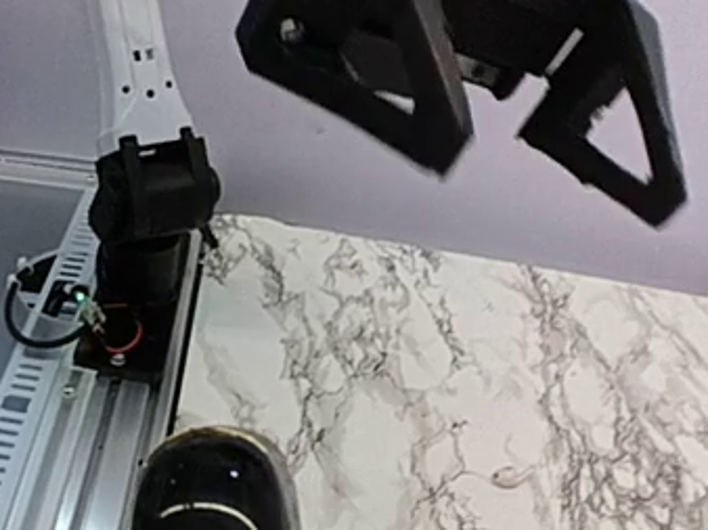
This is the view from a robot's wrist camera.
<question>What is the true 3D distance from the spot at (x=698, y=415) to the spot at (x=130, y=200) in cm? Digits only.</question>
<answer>55.4</answer>
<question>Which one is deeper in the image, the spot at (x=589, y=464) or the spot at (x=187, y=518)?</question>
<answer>spot at (x=589, y=464)</answer>
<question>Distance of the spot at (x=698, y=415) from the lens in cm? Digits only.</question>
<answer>64.6</answer>
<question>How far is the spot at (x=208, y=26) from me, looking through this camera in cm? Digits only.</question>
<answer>67.8</answer>
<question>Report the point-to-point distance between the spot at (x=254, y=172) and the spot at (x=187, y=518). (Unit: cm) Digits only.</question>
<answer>70.8</answer>
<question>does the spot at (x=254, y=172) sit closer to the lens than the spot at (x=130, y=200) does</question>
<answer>no</answer>
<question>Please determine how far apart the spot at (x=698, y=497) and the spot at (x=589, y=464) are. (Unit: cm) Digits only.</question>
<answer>10.9</answer>
